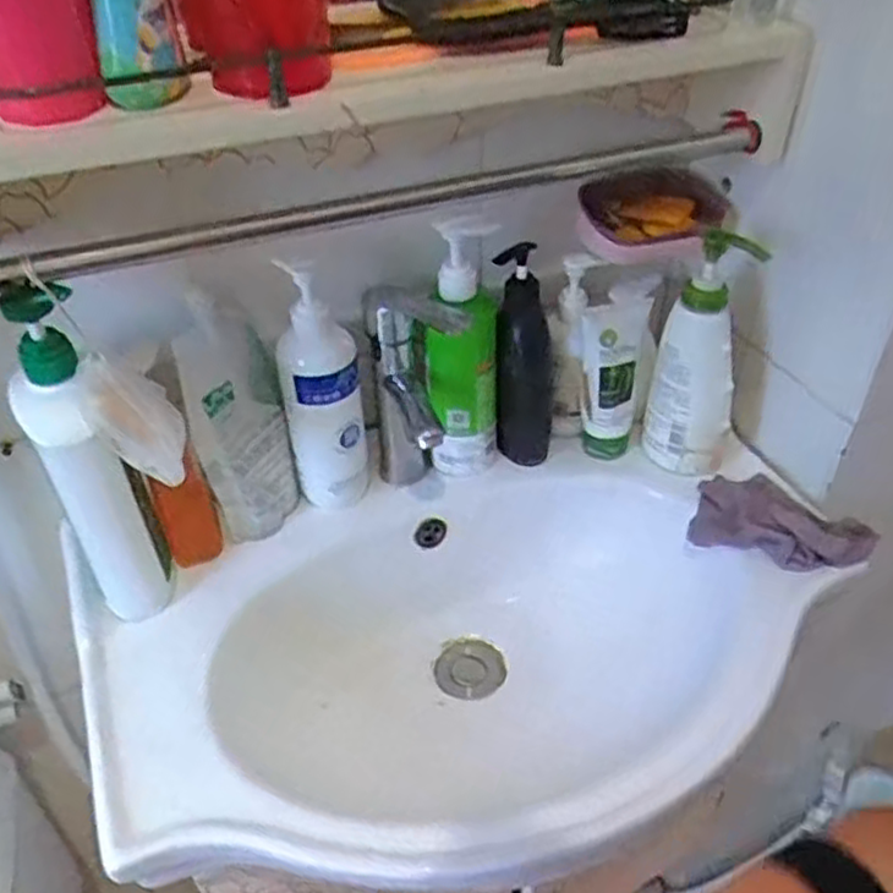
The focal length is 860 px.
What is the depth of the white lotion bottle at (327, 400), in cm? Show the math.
Edge pixels: (304, 263), (332, 509)
Physical span ≈ 21.2 cm
Apparent span = √((332 - 304)² + (509 - 263)²) = 248 px
Depth = focal length · physical span / apparent span = 860 · 21.2 / 248 = 73.5 cm
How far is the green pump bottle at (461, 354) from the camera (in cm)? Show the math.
Edge pixels: (463, 217), (458, 476)
Physical span ≈ 22.6 cm
Apparent span = √((463 - 458)² + (476 - 217)²) = 259 px
Depth = focal length · physical span / apparent span = 860 · 22.6 / 259 = 75.0 cm
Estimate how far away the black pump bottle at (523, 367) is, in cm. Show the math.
Edge pixels: (523, 240), (527, 467)
Physical span ≈ 20.6 cm
Apparent span = √((527 - 523)² + (467 - 240)²) = 227 px
Depth = focal length · physical span / apparent span = 860 · 20.6 / 227 = 78.0 cm
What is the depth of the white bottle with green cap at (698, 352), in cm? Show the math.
Edge pixels: (728, 230), (672, 473)
Physical span ≈ 21.8 cm
Apparent span = √((728 - 672)² + (473 - 230)²) = 249 px
Depth = focal length · physical span / apparent span = 860 · 21.8 / 249 = 75.3 cm
